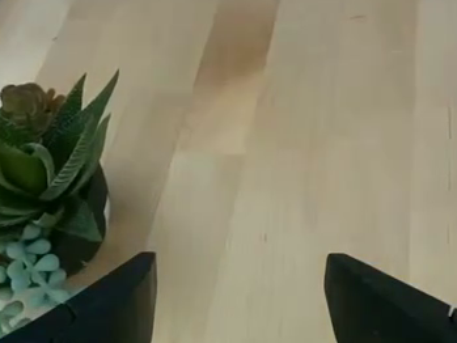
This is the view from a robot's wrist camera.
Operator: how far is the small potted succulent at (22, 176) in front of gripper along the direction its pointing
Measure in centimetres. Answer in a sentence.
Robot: Looking down the gripper's axis, the fingertips are behind the small potted succulent at (22, 176) by 7.1 centimetres.
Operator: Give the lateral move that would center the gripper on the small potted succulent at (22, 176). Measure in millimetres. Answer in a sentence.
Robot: Taken left-right from the claw, the small potted succulent at (22, 176) is located 82 millimetres to the left.
